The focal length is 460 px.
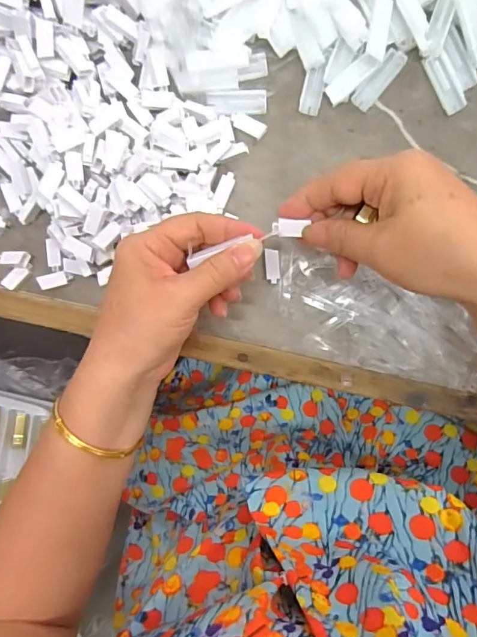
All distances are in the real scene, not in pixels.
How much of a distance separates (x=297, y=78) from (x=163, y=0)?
97 mm

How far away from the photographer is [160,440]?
408 millimetres

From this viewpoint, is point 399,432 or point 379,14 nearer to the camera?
point 379,14

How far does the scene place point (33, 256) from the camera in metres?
0.363

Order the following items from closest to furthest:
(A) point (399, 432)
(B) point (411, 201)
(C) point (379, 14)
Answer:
(B) point (411, 201) < (C) point (379, 14) < (A) point (399, 432)

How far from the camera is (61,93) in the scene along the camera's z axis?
1.120 ft

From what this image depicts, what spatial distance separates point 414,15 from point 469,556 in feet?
1.109

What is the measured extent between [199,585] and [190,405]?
0.610ft

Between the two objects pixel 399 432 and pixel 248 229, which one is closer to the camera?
pixel 248 229

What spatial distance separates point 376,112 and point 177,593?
0.354 metres

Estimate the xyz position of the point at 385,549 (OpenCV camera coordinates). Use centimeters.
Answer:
(8.8, 13.8, 24.9)

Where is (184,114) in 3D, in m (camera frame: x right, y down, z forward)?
(-0.035, -0.136, 0.345)

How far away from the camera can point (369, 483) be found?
267mm

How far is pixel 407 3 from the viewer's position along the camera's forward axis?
0.322m

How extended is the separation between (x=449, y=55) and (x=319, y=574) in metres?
0.344

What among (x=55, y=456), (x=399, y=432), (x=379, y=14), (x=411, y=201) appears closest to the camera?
(x=411, y=201)

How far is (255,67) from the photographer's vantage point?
0.345 m

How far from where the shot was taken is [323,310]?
0.334 metres

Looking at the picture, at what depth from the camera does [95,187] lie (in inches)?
13.16

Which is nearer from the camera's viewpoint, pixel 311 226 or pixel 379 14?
pixel 311 226

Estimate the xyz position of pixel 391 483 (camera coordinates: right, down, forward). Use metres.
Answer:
(0.095, 0.103, 0.263)

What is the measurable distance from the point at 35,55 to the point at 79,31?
0.035m

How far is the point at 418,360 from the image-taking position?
325 mm
